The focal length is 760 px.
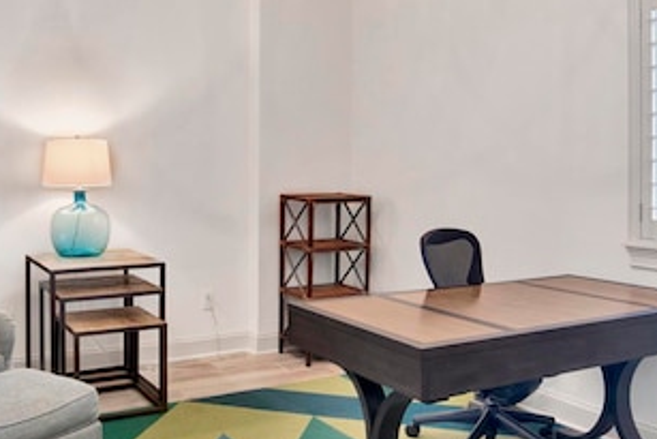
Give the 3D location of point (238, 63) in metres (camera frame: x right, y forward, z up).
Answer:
(-0.60, 4.90, 1.04)

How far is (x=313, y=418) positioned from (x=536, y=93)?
78.8 inches

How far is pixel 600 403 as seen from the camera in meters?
3.86

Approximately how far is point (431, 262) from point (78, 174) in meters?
1.91

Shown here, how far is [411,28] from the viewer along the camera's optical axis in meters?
4.75

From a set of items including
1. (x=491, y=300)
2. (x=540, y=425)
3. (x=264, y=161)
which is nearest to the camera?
(x=491, y=300)

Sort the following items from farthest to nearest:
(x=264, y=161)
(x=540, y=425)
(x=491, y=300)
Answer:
(x=264, y=161), (x=540, y=425), (x=491, y=300)

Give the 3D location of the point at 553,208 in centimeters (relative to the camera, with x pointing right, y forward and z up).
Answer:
(111, 396, 6)

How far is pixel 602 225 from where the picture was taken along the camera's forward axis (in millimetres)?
3736

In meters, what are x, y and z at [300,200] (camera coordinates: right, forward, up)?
(-0.19, 4.90, 0.13)

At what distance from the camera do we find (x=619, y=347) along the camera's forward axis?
2.93 meters

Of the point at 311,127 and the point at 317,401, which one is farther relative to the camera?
the point at 311,127

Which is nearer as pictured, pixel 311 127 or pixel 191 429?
pixel 191 429

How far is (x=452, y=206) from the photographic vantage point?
180 inches

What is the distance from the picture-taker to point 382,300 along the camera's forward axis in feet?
9.91

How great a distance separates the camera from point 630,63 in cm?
354

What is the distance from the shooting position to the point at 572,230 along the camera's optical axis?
3.89 m

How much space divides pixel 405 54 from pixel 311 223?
1.23 meters

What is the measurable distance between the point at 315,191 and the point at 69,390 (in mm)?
2592

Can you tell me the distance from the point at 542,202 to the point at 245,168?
1.94 m

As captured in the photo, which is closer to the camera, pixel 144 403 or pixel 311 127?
pixel 144 403

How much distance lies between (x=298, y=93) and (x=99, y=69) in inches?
53.2

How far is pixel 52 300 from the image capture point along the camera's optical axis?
149 inches
